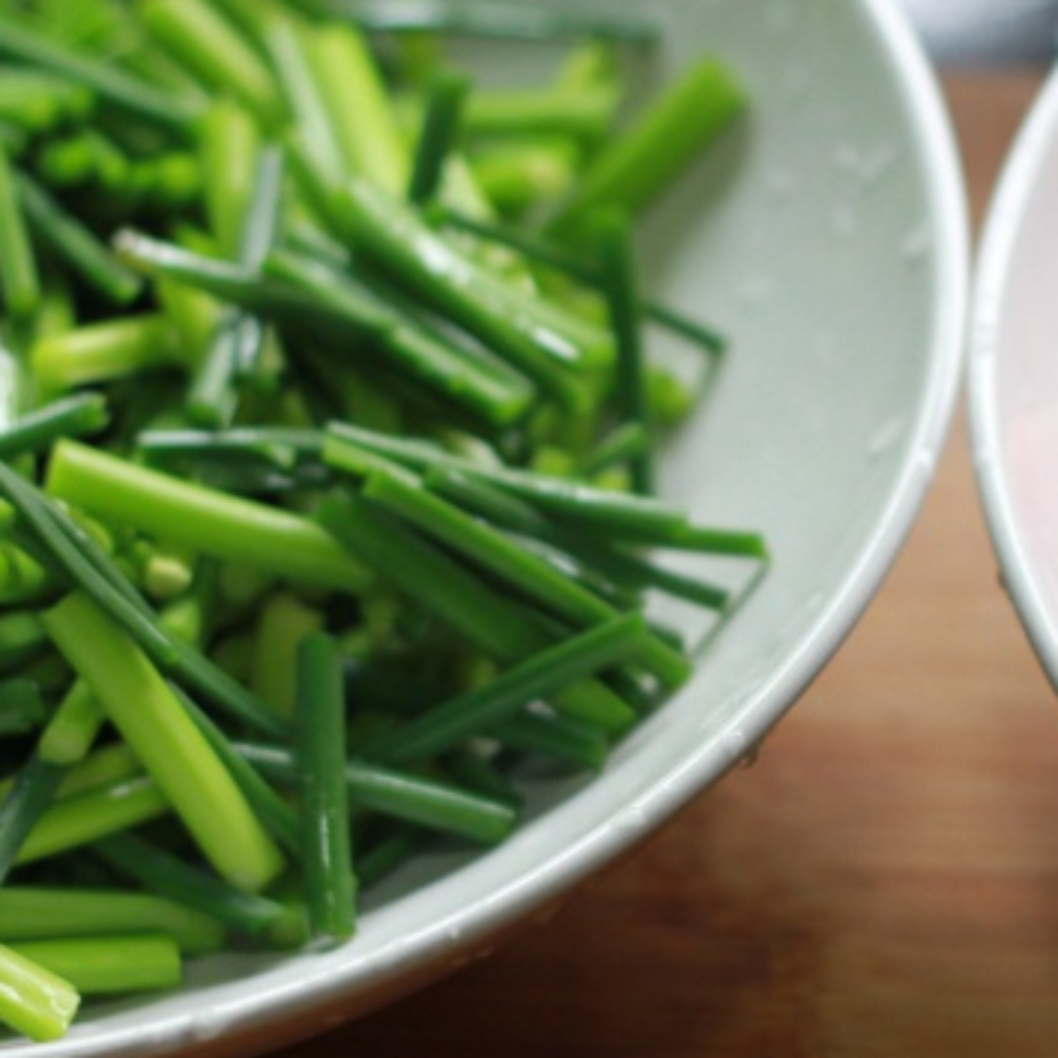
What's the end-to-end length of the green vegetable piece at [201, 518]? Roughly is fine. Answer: around 29 millimeters
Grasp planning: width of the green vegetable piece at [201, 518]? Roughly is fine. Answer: around 5 millimeters
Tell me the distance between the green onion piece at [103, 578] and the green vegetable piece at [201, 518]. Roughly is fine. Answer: around 12 millimeters
